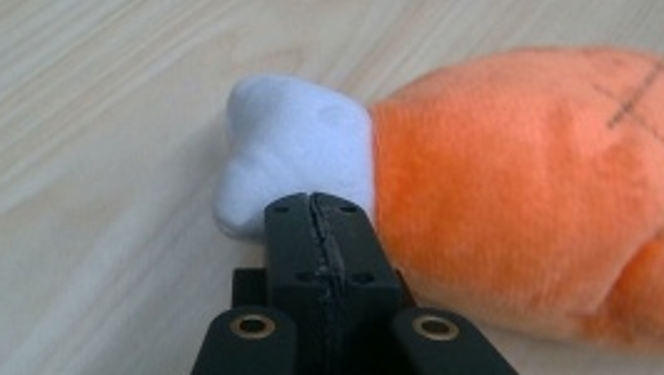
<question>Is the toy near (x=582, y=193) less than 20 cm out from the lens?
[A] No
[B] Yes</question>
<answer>B</answer>
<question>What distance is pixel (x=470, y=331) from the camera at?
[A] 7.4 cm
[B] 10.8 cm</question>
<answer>A</answer>
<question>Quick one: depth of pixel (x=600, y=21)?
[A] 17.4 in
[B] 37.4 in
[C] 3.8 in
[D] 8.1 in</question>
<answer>D</answer>
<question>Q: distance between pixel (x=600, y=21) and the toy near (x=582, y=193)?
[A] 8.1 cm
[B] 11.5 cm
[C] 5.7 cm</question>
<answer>B</answer>
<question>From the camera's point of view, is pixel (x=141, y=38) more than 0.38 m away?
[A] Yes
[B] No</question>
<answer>B</answer>
